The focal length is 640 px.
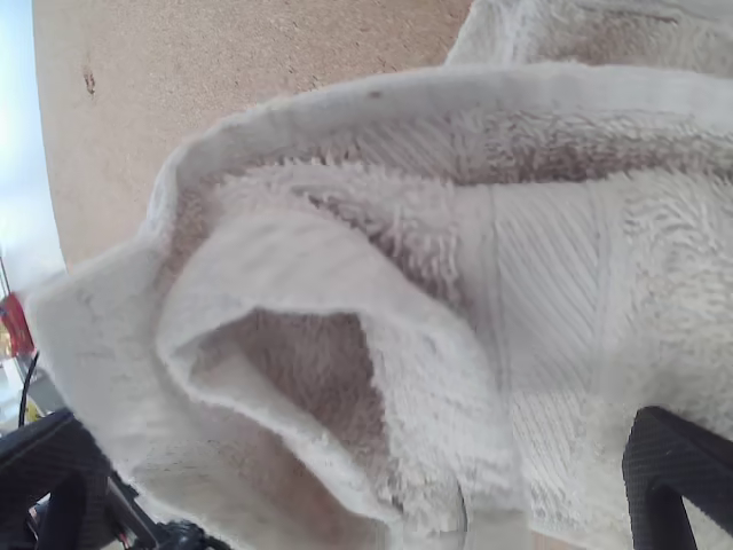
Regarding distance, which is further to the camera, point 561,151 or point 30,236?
point 30,236

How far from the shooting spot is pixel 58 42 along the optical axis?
315 millimetres

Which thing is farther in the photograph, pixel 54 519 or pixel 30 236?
pixel 30 236

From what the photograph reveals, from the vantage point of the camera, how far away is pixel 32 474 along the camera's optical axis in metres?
0.073

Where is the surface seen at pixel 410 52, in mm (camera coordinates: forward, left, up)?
(146, -9, 59)

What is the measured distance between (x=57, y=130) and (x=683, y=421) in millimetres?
400

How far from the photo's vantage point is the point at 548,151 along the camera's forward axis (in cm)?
10.4

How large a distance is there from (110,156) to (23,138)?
215mm

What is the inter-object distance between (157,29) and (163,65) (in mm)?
17

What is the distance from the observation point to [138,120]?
10.43 inches

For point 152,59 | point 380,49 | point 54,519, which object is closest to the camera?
point 54,519

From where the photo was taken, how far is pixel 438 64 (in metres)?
0.142

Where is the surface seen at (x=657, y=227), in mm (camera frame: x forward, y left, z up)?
(95, -47, 10)

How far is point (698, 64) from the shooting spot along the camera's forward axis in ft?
0.317

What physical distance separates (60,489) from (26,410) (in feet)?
2.371

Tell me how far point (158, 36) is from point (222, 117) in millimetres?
56

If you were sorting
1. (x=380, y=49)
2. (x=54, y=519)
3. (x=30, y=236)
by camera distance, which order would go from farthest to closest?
(x=30, y=236) → (x=380, y=49) → (x=54, y=519)

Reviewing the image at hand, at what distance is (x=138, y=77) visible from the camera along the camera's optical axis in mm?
251

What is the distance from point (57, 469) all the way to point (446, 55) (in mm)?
119

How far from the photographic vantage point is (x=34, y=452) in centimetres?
7.4

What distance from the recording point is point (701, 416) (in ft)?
0.331

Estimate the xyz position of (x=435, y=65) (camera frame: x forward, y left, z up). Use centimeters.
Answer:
(14.2, -1.4, 5.3)
